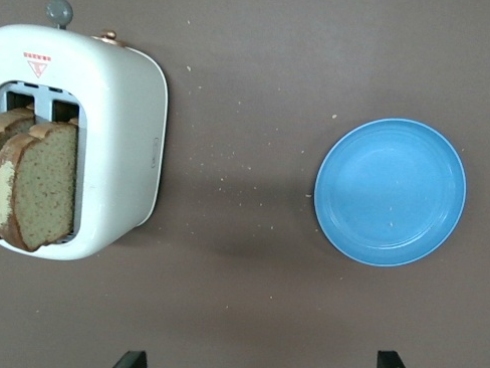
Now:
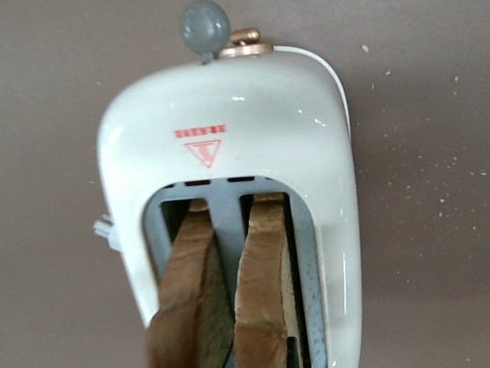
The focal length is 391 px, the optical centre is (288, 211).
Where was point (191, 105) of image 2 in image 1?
[36, 42]
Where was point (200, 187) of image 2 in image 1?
[32, 88]
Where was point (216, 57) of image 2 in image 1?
[63, 28]
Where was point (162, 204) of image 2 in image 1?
[8, 92]
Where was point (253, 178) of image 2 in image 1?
[62, 91]
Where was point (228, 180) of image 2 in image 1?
[48, 88]
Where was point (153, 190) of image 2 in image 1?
[3, 81]
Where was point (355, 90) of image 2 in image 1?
[178, 92]
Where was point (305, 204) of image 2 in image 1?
[85, 113]
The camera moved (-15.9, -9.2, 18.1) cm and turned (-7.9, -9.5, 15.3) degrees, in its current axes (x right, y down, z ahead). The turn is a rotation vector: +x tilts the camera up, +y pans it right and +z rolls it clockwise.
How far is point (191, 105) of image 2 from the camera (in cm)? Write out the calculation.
Match in image 1: (36, 42)
Lens distortion: small
Without the rotation = (36, 42) rotated by (7.9, 9.5, -15.3) degrees = (68, 58)
Disparity in x = 68 - 191 = -123 px
Pixels from centre = 68 - 288 = -220 px
Depth = (focal length * move right - pixels from centre * move ahead) / disparity = (391 * (-15.9) - (-220) * 18.1) / (-123) = (-6216.9 - (-3982)) / (-123) = -2234.9 / (-123) = 18.2 cm
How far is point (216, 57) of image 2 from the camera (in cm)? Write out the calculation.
Match in image 1: (63, 28)
Lens distortion: small
Without the rotation = (63, 28) rotated by (7.9, 9.5, -15.3) degrees = (86, 36)
Disparity in x = 86 - 216 = -130 px
Pixels from centre = 86 - 288 = -202 px
Depth = (focal length * move right - pixels from centre * move ahead) / disparity = (391 * (-15.9) - (-202) * 18.1) / (-130) = (-6216.9 - (-3656.2)) / (-130) = -2560.7 / (-130) = 19.7 cm
